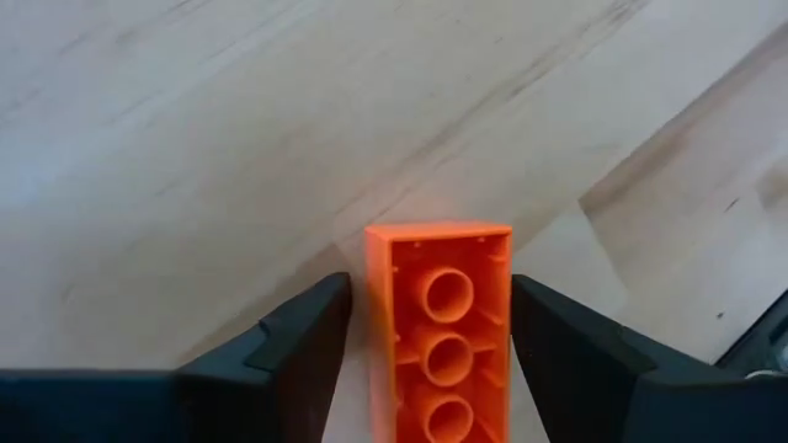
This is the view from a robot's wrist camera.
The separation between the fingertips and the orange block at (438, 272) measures 25 millimetres.
